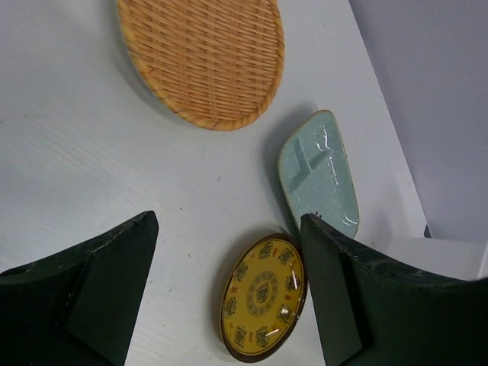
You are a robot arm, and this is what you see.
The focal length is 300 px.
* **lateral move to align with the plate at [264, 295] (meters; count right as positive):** 0.038
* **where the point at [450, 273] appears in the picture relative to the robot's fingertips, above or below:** below
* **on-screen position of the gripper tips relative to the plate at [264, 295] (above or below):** above
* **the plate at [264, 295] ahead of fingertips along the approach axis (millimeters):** 46
